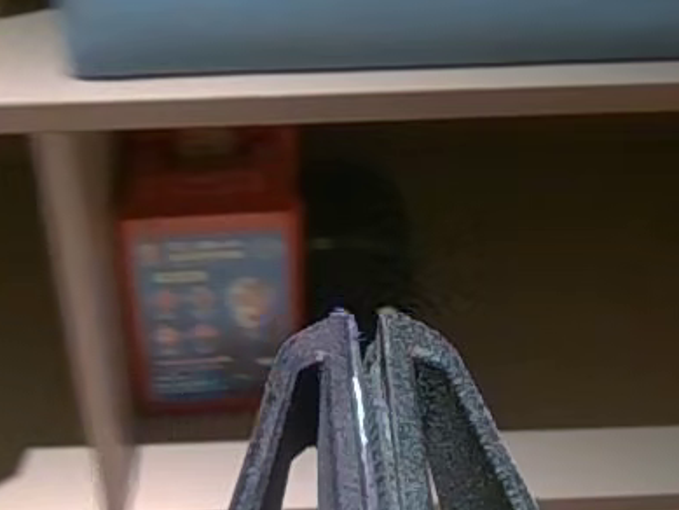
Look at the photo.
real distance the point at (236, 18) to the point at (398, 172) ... 564 millimetres
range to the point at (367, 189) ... 1057 millimetres
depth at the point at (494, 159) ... 1201 millimetres
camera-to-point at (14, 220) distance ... 1112 millimetres
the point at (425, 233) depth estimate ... 1118 millimetres
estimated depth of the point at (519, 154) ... 1207 millimetres
